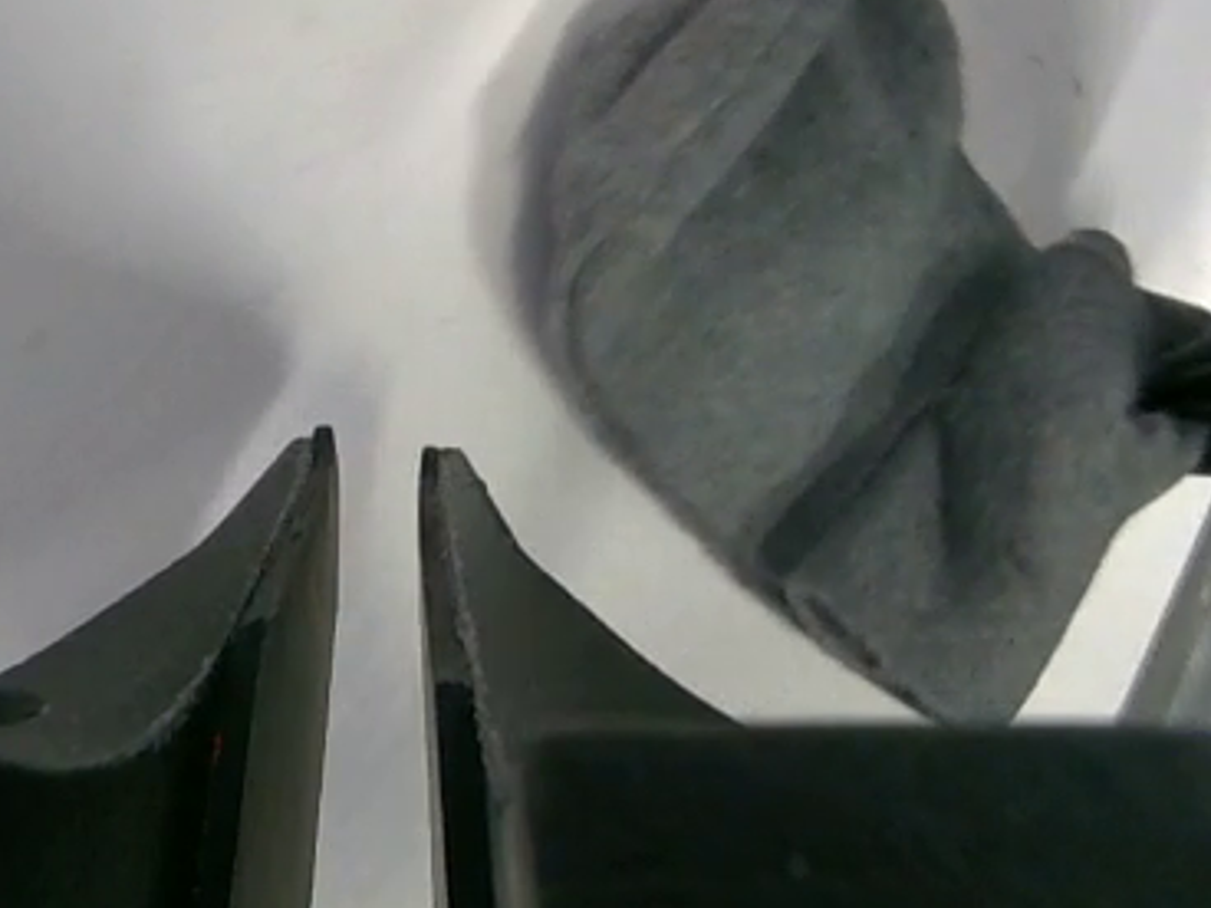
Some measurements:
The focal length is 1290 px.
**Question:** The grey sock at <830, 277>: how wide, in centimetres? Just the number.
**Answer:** 12.2

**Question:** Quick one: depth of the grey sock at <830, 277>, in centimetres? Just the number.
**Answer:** 21.0

